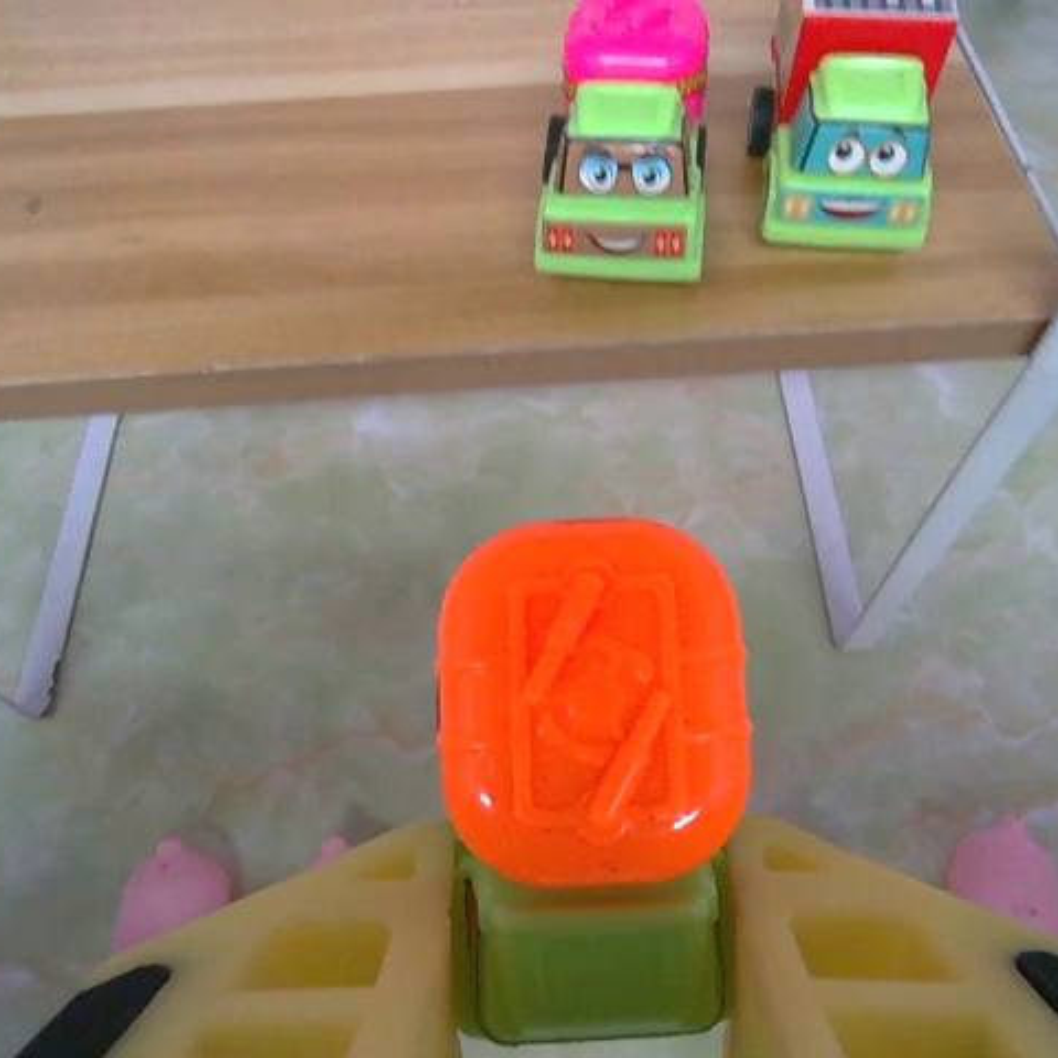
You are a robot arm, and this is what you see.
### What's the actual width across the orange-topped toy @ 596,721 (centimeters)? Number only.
2.4

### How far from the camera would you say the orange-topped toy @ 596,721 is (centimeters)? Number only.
6.7

